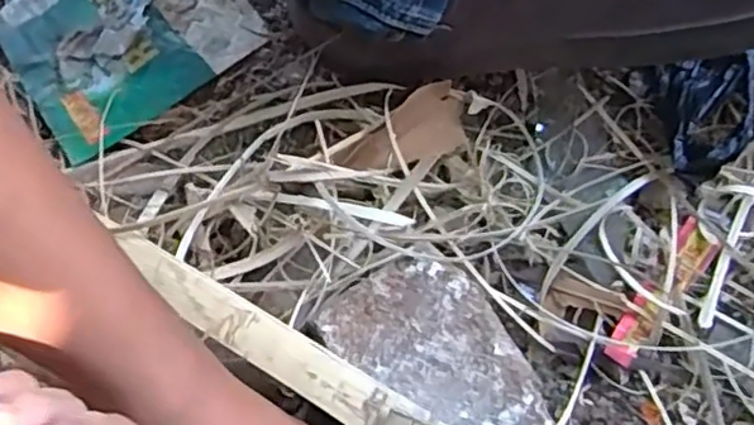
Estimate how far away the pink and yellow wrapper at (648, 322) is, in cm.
40.3
